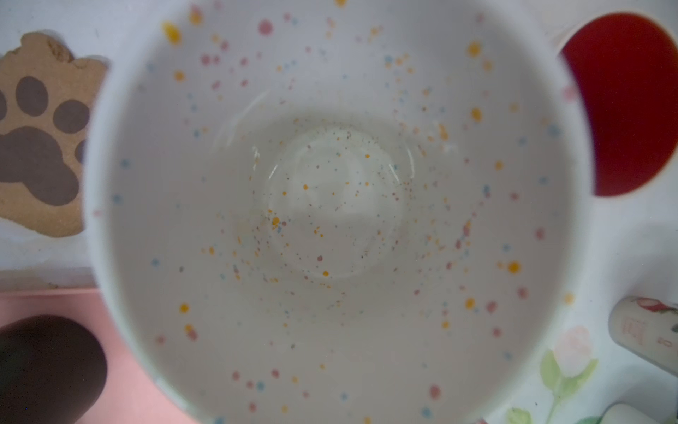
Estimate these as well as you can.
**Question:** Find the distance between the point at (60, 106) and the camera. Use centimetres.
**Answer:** Roughly 16.2cm

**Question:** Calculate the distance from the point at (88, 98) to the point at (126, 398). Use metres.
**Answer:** Roughly 0.208m

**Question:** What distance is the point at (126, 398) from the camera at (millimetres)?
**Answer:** Roughly 183mm

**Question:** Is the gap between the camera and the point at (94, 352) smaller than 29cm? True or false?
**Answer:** True

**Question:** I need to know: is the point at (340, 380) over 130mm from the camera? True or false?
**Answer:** False

